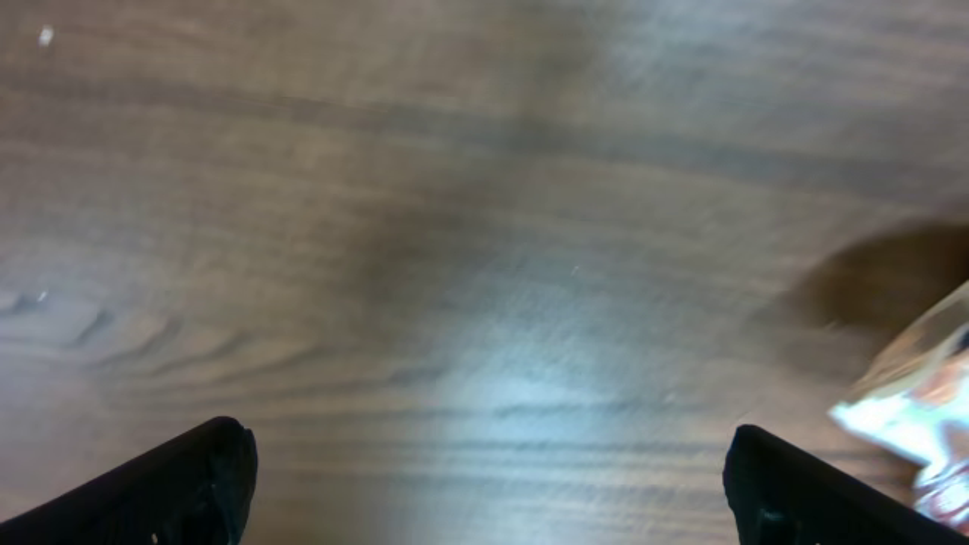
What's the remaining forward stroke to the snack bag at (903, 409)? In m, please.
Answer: 0.030 m more.
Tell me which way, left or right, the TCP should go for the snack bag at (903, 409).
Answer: The answer is right.
